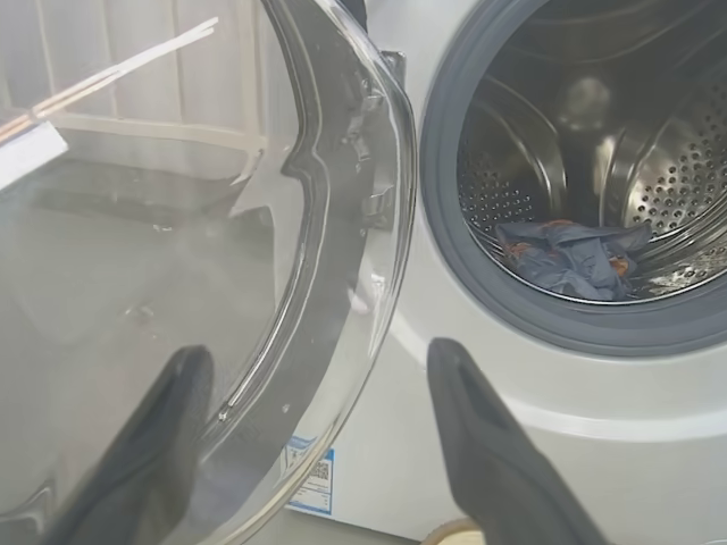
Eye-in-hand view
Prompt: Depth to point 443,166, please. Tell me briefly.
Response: From the lens, point 443,166 is about 45.6 cm away.

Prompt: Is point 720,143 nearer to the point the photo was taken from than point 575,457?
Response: nope

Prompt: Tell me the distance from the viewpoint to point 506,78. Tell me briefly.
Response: The z-distance from the camera to point 506,78 is 74.1 cm.

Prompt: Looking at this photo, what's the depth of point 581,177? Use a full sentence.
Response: From the viewpoint of this photo, point 581,177 is 76.3 cm away.

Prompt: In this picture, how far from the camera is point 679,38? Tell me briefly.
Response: The depth at point 679,38 is 67.5 cm.

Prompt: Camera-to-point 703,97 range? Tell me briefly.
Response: Point 703,97 has a depth from the camera of 70.0 cm.

